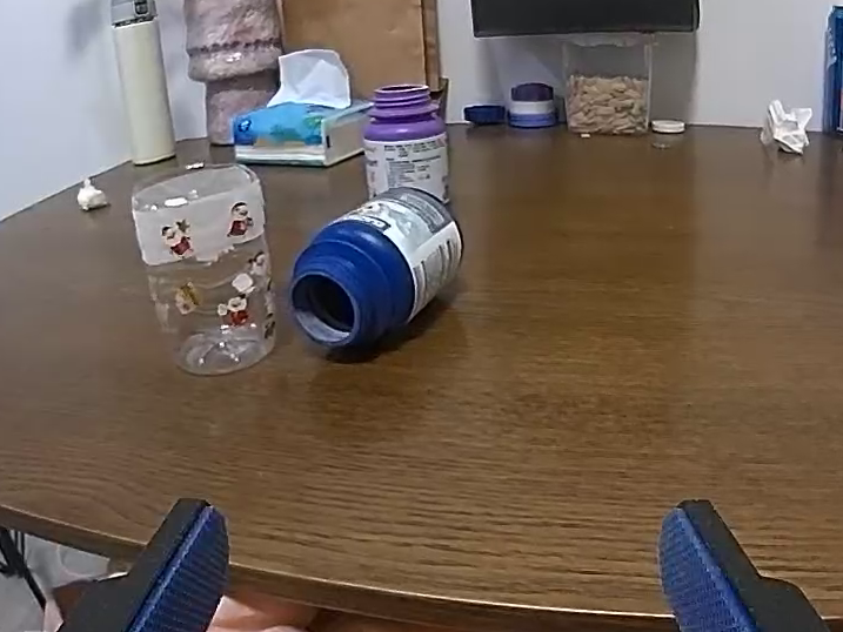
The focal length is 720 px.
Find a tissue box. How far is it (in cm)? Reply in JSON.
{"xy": [275, 133], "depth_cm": 75.8}
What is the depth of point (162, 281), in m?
0.32
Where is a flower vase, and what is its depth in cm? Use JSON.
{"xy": [229, 6], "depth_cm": 84.6}
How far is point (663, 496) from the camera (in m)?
0.24
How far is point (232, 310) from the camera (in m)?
0.34
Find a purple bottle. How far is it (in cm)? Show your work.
Pixel: (406, 139)
Edge pixels: (365, 143), (447, 143)
Size in pixels = 447 - 365 = 82 px
Real size ≈ 6.1 cm
Distance = focal length × real size / size in pixels = 720 × 6.1 / 82 = 53.6 cm
